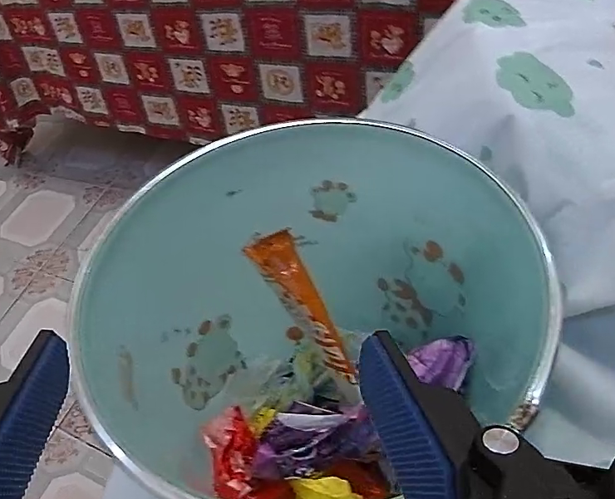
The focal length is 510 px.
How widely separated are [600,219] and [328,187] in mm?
168

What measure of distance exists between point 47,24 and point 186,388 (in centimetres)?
96.3

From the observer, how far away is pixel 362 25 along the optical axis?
73.0cm

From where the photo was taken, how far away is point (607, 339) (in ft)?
0.654

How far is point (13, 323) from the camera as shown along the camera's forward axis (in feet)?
3.177

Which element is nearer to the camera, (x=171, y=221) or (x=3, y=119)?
(x=171, y=221)

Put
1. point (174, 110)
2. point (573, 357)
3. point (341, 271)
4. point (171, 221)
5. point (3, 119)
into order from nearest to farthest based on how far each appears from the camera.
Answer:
1. point (573, 357)
2. point (171, 221)
3. point (341, 271)
4. point (174, 110)
5. point (3, 119)

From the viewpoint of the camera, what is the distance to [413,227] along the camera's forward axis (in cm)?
31.3

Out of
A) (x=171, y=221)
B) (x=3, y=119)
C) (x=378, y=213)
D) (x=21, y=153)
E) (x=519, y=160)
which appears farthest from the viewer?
(x=21, y=153)

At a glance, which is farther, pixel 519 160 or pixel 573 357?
pixel 519 160

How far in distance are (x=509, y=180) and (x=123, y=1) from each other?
844 mm

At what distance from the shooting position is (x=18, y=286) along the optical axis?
103.7 cm

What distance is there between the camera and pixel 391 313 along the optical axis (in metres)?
0.375

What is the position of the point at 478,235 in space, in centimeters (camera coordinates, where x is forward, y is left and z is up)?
(26.8, -9.3, 0.6)

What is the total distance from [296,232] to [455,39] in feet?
0.618

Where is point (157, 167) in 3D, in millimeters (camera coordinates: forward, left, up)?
(1262, 381, 210)

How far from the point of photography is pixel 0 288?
103.8 centimetres

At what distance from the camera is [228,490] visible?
27.9 cm

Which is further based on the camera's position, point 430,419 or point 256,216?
point 256,216

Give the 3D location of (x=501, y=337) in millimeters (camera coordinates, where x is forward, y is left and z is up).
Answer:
(249, -101, -46)

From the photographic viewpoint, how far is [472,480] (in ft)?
0.247

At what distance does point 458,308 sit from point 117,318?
20.0cm

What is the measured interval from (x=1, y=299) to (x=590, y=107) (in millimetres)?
1158
